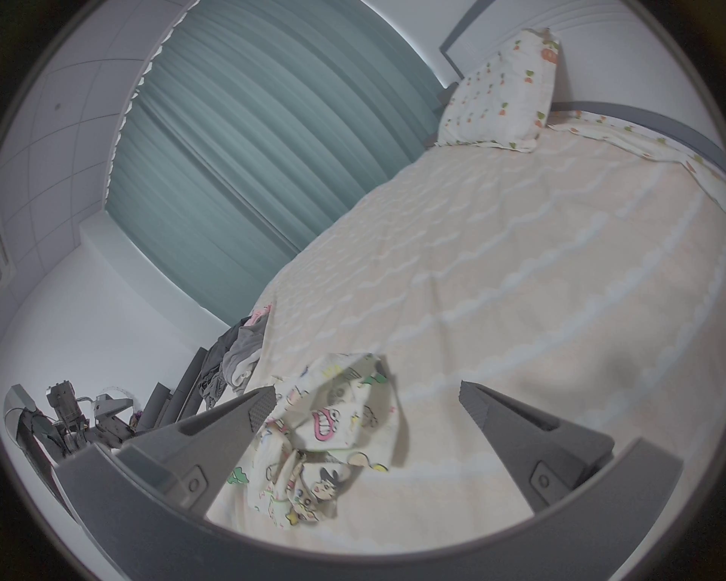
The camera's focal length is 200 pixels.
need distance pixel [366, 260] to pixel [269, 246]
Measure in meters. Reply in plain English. The direct distance between pixel [366, 260] and pixel [269, 246] works out to 1.475 m.
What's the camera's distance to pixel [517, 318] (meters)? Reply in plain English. Pixel [517, 318] sits 0.157 m from the camera.
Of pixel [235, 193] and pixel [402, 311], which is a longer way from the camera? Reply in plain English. Of the pair pixel [235, 193] and pixel [402, 311], the one farther out is pixel [235, 193].
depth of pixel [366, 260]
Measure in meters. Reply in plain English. As far as I can tell, pixel [366, 260] is 0.473 m from the camera.
